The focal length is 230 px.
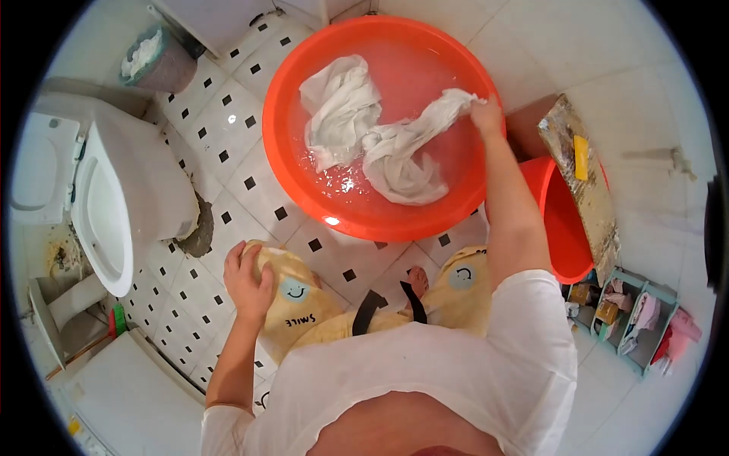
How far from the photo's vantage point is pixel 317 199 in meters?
0.630

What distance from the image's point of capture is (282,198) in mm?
710

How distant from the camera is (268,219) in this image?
71.1 centimetres

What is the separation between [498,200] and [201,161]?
2.979 ft

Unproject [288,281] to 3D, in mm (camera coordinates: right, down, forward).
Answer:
(-146, 90, 412)

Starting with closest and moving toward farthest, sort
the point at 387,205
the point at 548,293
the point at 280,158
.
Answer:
the point at 548,293
the point at 280,158
the point at 387,205

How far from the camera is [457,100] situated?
553 millimetres

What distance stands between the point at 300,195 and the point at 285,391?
0.460 m

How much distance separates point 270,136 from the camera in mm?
536

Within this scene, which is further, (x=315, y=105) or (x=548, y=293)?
(x=315, y=105)

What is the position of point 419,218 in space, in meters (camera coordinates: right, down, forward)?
(0.149, -0.042, 0.659)

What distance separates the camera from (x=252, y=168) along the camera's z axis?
68.4cm

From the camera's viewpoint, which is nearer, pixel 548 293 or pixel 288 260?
pixel 548 293

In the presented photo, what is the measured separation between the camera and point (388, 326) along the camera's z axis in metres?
0.398

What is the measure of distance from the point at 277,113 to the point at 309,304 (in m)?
0.487

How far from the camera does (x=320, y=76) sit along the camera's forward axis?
57.5 centimetres

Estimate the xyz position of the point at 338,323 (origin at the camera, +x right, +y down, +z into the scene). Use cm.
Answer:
(-5.3, 16.6, 40.6)

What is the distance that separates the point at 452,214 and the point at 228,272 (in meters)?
0.615

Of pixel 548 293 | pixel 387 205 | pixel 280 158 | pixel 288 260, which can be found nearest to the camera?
pixel 548 293

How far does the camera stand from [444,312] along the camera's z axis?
42.3cm

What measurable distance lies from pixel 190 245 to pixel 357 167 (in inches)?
27.79

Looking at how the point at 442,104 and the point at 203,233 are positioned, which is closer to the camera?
the point at 442,104

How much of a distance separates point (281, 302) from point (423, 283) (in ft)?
1.626
